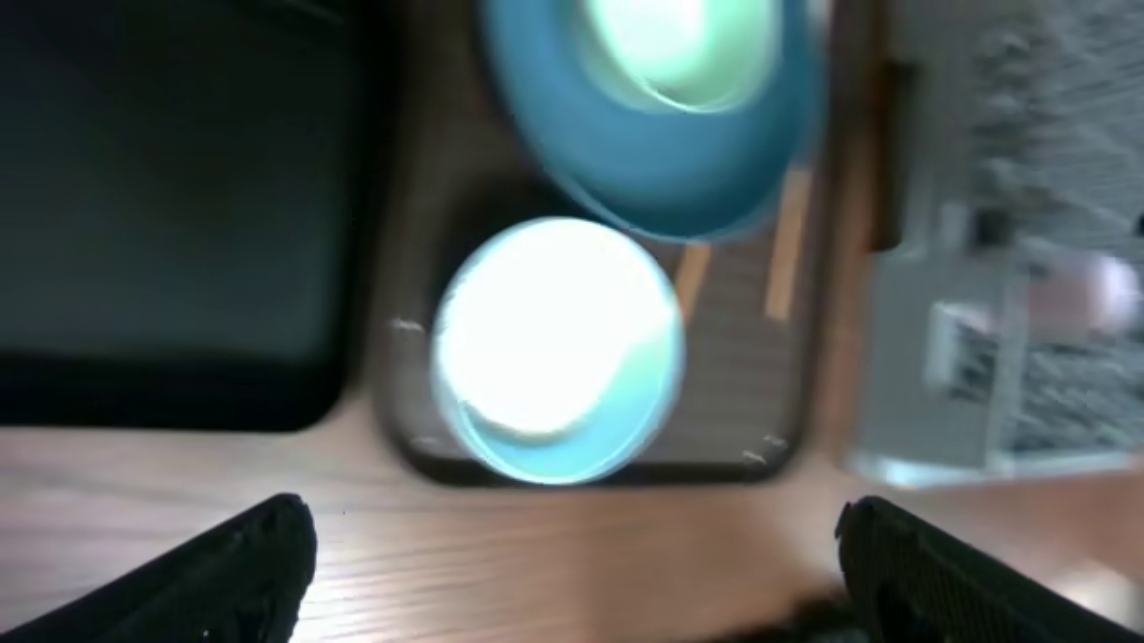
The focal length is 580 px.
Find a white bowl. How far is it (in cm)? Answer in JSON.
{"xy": [558, 350], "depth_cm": 30.1}
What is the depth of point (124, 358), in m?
0.219
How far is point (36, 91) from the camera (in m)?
0.204
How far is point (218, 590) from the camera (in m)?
0.073
